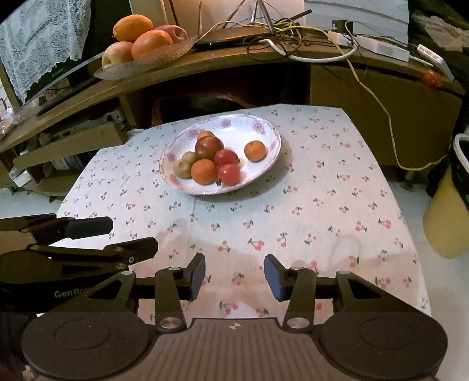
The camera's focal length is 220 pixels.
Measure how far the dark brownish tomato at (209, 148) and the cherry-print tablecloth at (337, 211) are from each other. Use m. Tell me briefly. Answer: Close to 0.191 m.
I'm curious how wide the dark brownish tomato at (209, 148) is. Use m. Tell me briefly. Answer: 0.042 m wide.
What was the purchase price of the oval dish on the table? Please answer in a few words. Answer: Cannot be determined from the photo.
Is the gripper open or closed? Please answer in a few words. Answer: The gripper is open.
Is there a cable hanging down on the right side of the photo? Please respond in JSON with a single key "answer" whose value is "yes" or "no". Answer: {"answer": "yes"}
